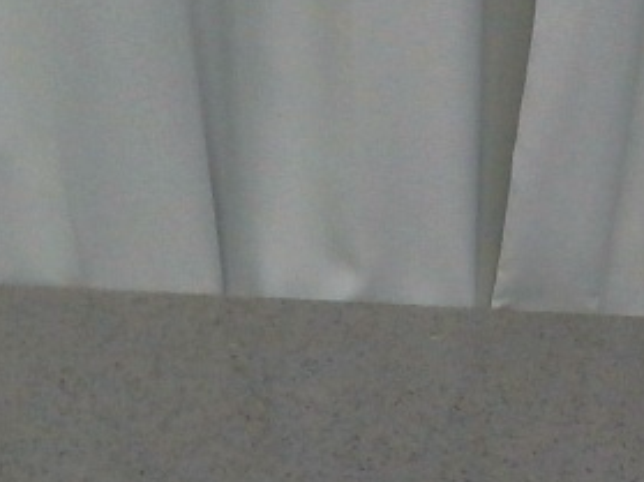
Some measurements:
### How far from the camera would you say the spot at (192, 439) is?
560 mm

### does the spot at (130, 416) exceed 250 mm in distance from the camera
Yes or no?
yes

### Could you estimate how much farther the spot at (455, 157) is from the camera than the spot at (469, 432)?
84 mm

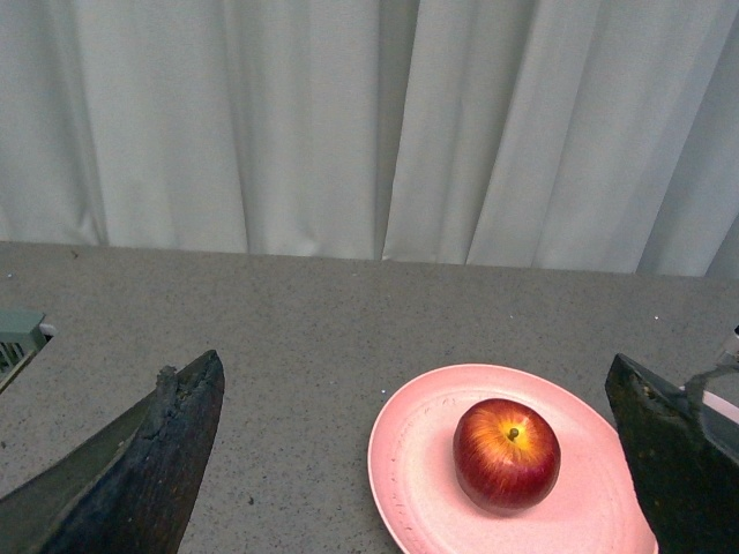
### How far from the camera would you say the spot at (154, 342) is?
522 mm

### does the spot at (42, 510) exceed 28 mm in distance from the camera
Yes or no?
yes

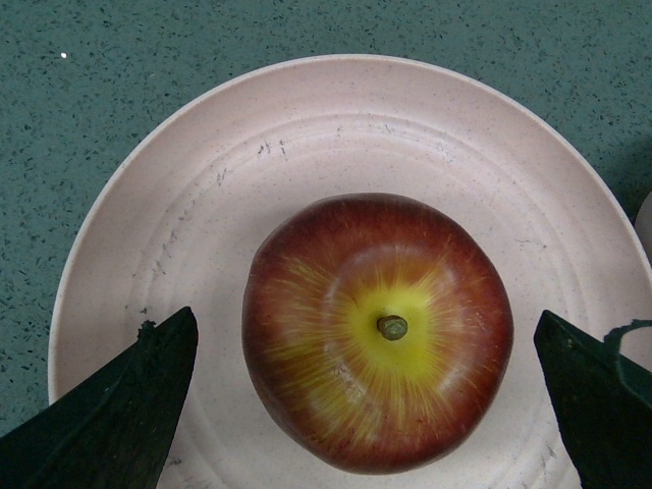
### How far from the camera would you say the spot at (419, 205) is?
113 mm

### does the spot at (183, 474) exceed 280 mm in distance from the camera
Yes or no?
no

